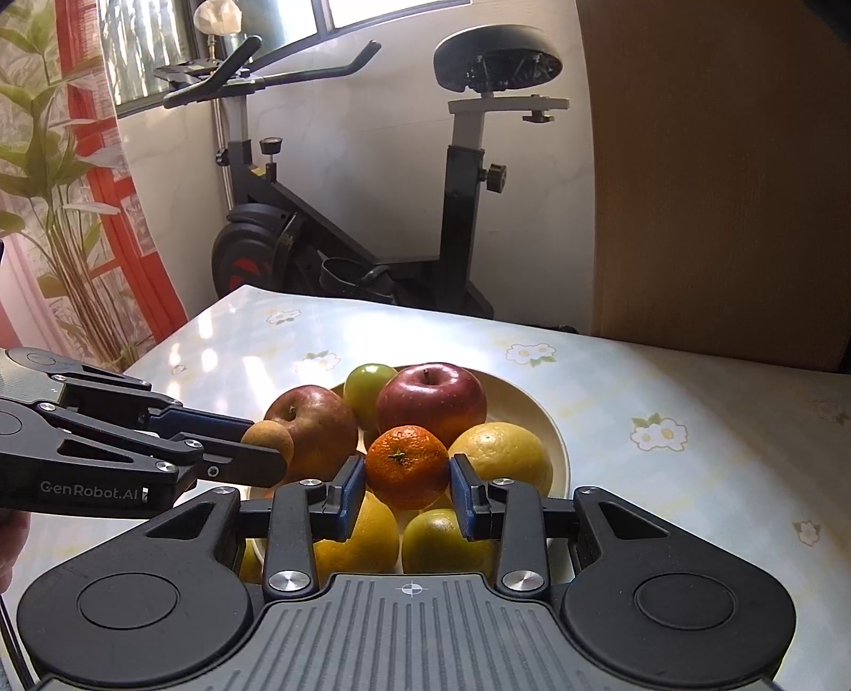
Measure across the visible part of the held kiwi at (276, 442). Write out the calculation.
True span ≈ 2.5 cm
Endpoints: (250, 427), (294, 452)
Apparent span = √((294 − 250)² + (452 − 427)²) = 51 px
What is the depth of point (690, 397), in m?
0.26
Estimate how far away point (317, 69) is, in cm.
82.9
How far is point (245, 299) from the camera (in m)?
0.59
